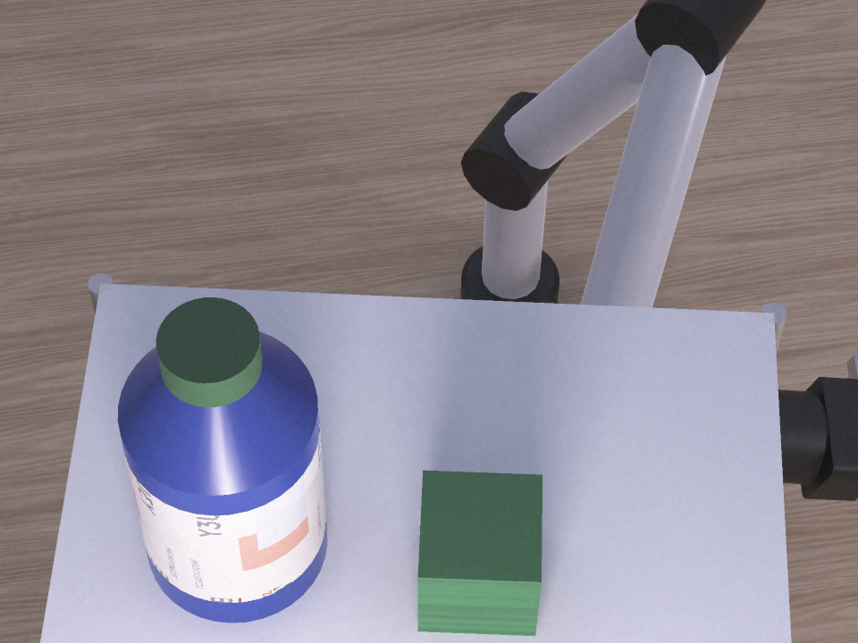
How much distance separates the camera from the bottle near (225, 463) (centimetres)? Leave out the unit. 61.6
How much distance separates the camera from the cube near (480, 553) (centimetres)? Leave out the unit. 66.2
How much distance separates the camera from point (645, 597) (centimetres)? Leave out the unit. 69.7
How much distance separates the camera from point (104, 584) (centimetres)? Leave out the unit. 69.8
